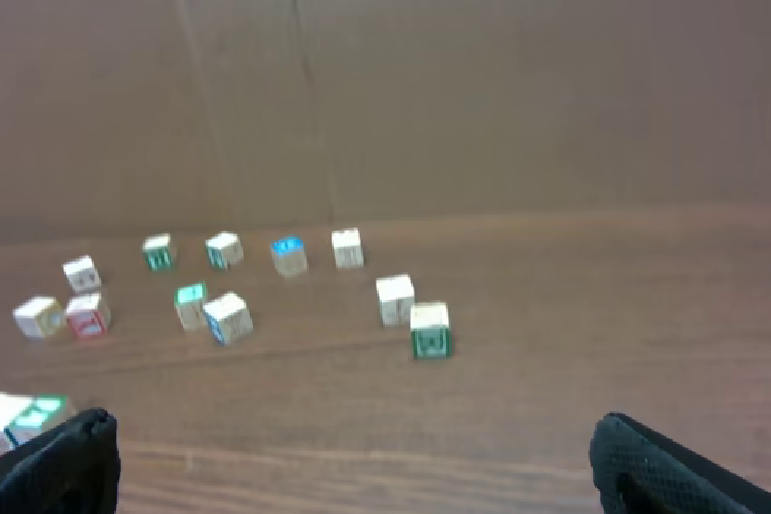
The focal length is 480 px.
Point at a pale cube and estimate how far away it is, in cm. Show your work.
Location: (40, 319)
Edge pixels: (30, 299), (49, 335)
Size in pixels = √((49 - 30)² + (335 - 299)²) = 41 px
Physical size ≈ 4.3 cm
Distance = focal length × physical size / size in pixels = 480 × 4.3 / 41 = 50.3 cm
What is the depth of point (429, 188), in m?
0.598
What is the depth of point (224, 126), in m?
0.611
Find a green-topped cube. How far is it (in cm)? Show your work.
Location: (430, 328)
Edge pixels: (428, 304), (433, 358)
Size in pixels = √((433 - 428)² + (358 - 304)²) = 54 px
Physical size ≈ 4.3 cm
Distance = focal length × physical size / size in pixels = 480 × 4.3 / 54 = 38.2 cm
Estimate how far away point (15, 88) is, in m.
0.650
